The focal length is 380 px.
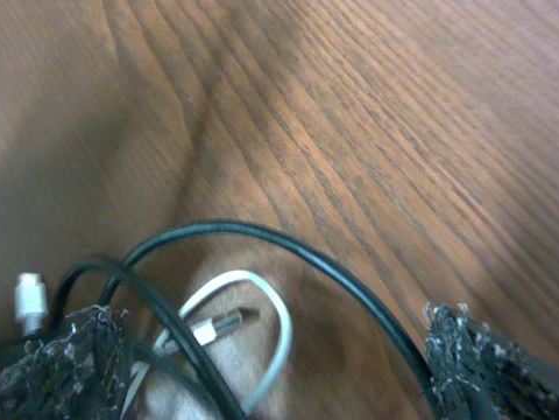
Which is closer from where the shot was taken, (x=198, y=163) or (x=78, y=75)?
(x=198, y=163)

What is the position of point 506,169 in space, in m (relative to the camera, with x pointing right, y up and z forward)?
(0.105, 0.019, 0.178)

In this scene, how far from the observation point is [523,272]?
163mm

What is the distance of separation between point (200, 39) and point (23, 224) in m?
0.14

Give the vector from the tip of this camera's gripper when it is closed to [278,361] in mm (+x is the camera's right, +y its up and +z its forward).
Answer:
(4, -28, 62)

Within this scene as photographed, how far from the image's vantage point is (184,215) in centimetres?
18.0

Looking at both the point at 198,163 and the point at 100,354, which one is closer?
the point at 100,354

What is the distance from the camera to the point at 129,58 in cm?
21.4

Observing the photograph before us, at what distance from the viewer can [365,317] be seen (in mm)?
160

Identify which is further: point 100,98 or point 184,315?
point 100,98

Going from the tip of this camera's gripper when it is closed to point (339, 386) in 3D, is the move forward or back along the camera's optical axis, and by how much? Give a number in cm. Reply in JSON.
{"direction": "forward", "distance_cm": 5.7}

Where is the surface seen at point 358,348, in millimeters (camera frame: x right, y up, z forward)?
(32, -57, 156)

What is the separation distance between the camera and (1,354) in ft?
0.53

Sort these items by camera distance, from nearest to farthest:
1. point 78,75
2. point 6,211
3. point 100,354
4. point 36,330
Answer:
1. point 100,354
2. point 36,330
3. point 6,211
4. point 78,75

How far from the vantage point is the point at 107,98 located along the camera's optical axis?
20.6cm

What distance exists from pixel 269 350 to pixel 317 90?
0.427 ft

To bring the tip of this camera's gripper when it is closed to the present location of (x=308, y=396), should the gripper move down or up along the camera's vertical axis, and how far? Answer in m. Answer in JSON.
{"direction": "down", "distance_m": 0.040}

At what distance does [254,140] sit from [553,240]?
0.465 ft

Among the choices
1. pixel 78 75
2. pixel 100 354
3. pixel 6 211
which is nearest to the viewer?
pixel 100 354

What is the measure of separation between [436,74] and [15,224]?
8.98 inches

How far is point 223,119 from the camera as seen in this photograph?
0.20 m

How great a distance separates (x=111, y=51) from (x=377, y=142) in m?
0.16

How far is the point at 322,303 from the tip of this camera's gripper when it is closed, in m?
0.07

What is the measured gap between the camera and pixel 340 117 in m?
0.19

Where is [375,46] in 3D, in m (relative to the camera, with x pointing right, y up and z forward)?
(0.052, 0.089, 0.206)

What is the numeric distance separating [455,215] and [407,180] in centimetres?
2.6

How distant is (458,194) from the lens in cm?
17.6
